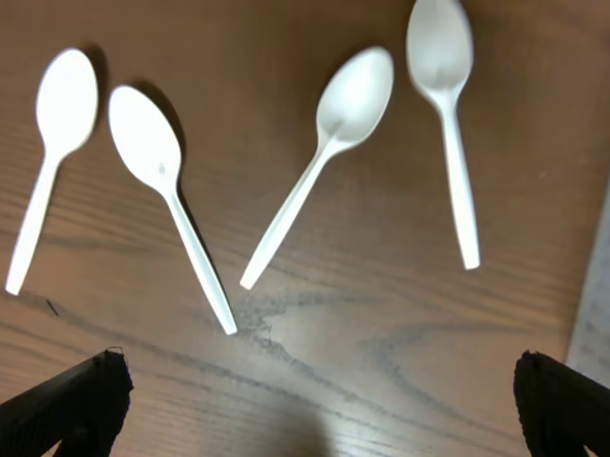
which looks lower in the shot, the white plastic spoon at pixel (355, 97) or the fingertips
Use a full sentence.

In the shot, the fingertips appear lower than the white plastic spoon at pixel (355, 97).

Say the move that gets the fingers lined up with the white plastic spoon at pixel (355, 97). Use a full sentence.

To face the white plastic spoon at pixel (355, 97) head-on, the hand should translate 2.3 centimeters right and 3.5 centimeters up.

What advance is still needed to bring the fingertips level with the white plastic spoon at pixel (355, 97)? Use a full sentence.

Along the gripper's pointing direction, the white plastic spoon at pixel (355, 97) lies ahead of the fingertips by 18.4 centimeters.

